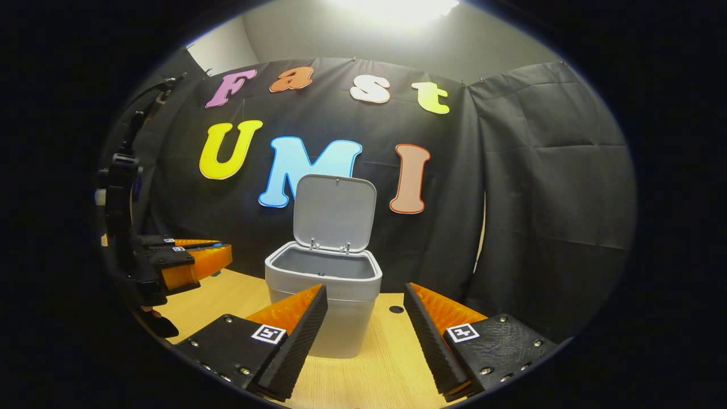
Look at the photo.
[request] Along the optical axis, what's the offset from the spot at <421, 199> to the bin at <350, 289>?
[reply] Roughly -45.8 cm
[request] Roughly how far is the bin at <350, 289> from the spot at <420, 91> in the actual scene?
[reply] Roughly 98.5 cm
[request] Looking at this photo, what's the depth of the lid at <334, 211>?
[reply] Roughly 43.6 cm
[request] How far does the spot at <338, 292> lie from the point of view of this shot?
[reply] Roughly 24.6 cm
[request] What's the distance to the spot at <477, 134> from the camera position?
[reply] Roughly 68.4 cm
